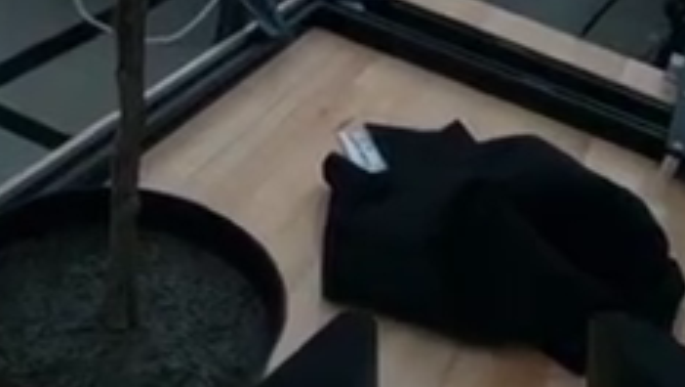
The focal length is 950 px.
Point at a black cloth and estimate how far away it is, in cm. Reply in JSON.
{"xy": [490, 244], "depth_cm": 50.8}
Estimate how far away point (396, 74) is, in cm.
76.9
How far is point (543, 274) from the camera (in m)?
0.509
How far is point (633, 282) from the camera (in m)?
0.531
